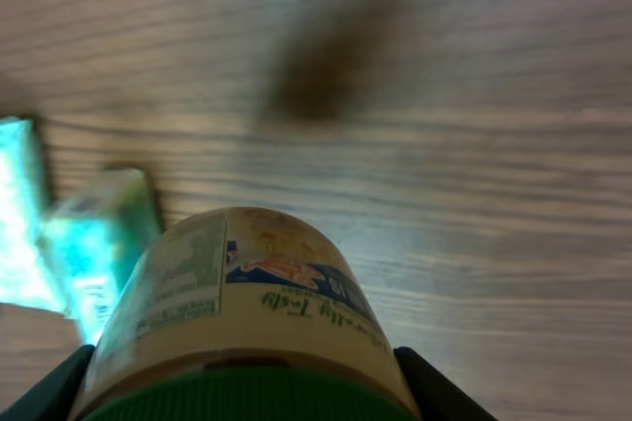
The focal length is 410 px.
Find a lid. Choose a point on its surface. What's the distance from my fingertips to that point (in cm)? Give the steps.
Where the fingertips would meet: at (258, 370), depth: about 9.5 cm
Lid: at (228, 406), depth: about 5.9 cm
Ahead = object depth - fingertip depth = 5.9 - 9.5 = -3.6 cm
Right of the fingertips: about -0.4 cm
Down from the fingertips: about -0.8 cm
Straight-line distance = sqrt(ahead^2 + right^2 + down^2) = sqrt((-3.6)^2 + (-0.4)^2 + (-0.8)^2) = 3.7 cm
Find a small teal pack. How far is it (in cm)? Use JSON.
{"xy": [104, 224], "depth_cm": 15.7}
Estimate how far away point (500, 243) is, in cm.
17.5
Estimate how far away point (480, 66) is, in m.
0.142
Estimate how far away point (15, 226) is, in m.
0.197
